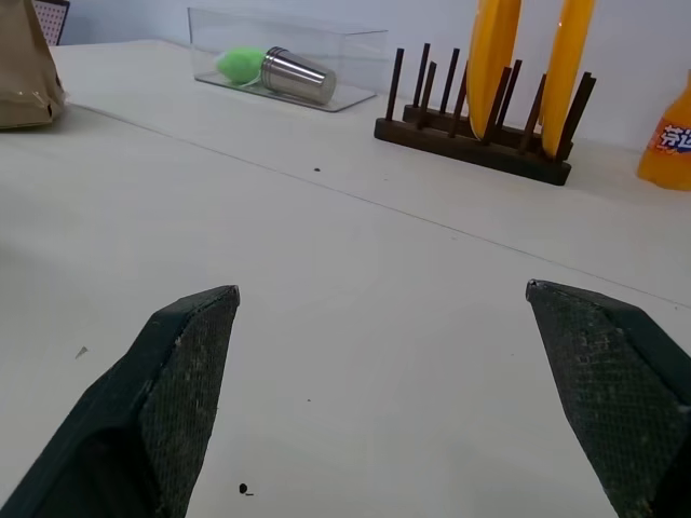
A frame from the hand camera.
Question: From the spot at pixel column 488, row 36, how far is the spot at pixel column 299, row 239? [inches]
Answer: 10

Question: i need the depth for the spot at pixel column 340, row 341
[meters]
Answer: 0.20

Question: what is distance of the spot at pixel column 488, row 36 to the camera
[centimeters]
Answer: 36

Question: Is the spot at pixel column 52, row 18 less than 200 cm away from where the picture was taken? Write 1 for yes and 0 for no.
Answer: 1

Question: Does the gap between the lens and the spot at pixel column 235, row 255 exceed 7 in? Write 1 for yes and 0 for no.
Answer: 1

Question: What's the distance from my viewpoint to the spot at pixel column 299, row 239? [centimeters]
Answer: 27

